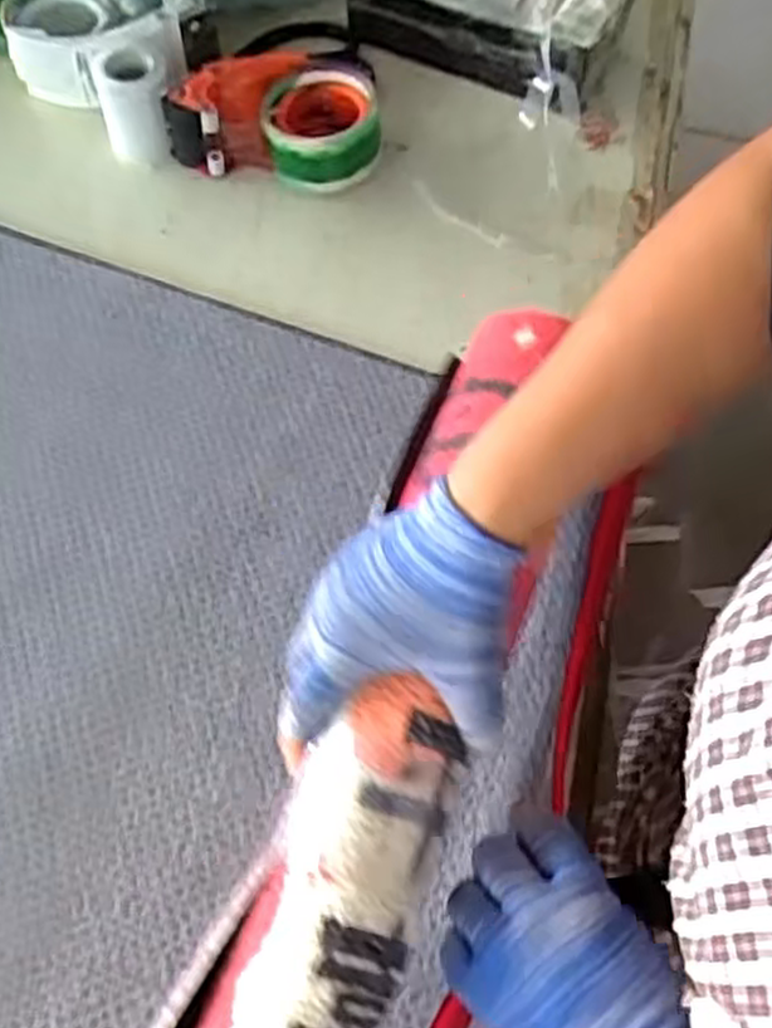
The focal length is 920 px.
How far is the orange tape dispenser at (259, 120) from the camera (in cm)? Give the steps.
Endpoints: (163, 104), (381, 129)
True size ≈ 16.8 cm
Size in the image = √((381 − 163)² + (129 − 104)²) = 219 px
Distance = focal length × true size ÷ size in the image = 920 × 16.8 ÷ 219 = 70.6 cm
